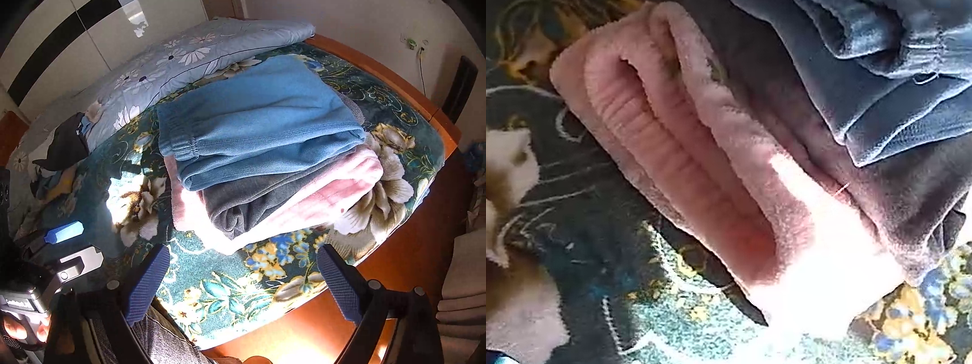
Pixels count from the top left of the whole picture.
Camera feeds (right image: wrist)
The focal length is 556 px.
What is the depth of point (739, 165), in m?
0.228
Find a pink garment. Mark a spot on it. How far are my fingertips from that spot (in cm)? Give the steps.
Where the fingertips would meet: at (738, 332), depth: about 13.1 cm
Pink garment: at (728, 173), depth: about 24.5 cm
Forward = object depth - fingertip depth = 24.5 - 13.1 = 11.4 cm
Right of the fingertips: about -0.5 cm
Down from the fingertips: about -4.1 cm
Straight-line distance = sqrt(forward^2 + right^2 + down^2) = sqrt(11.4^2 + (-0.5)^2 + (-4.1)^2) = 12.1 cm
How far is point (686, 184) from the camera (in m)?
0.243
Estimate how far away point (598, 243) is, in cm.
26.9
